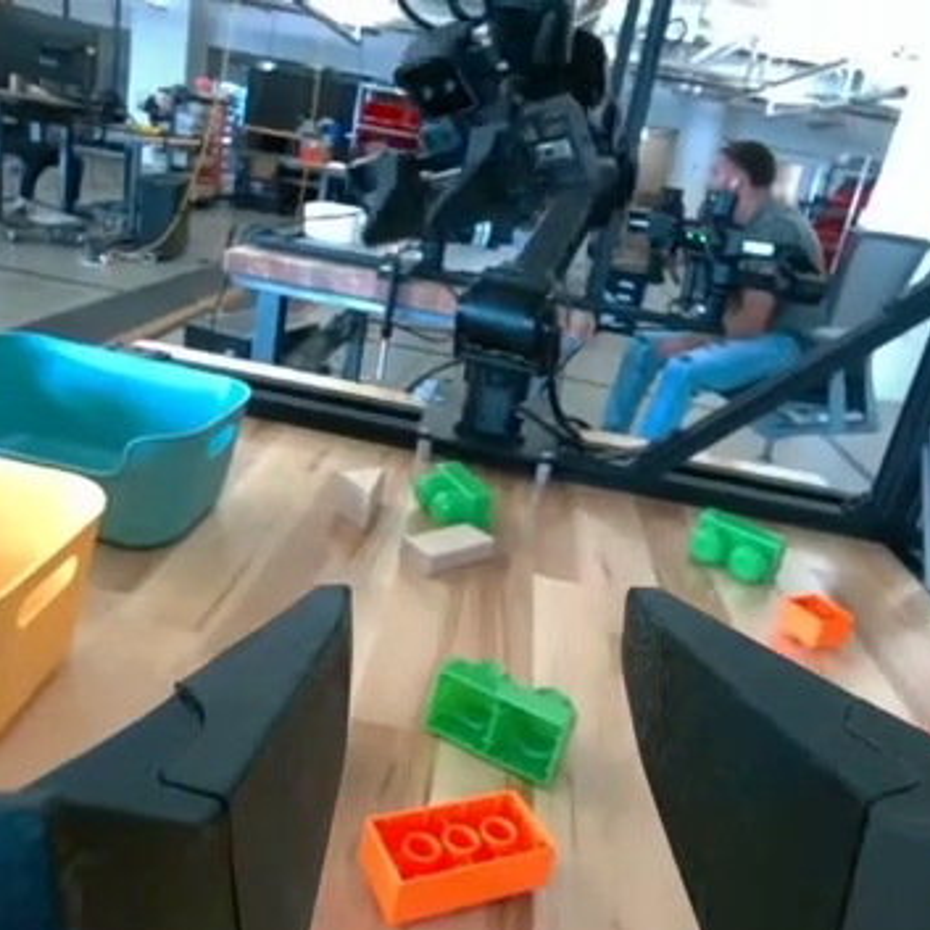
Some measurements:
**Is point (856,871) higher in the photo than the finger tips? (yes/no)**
No.

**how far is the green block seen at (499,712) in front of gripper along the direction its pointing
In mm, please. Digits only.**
228

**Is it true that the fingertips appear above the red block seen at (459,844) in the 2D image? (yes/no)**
Yes.

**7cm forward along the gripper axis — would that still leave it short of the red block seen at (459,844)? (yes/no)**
Yes.

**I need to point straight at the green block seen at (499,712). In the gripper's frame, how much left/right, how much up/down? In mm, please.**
right 22 and down 172

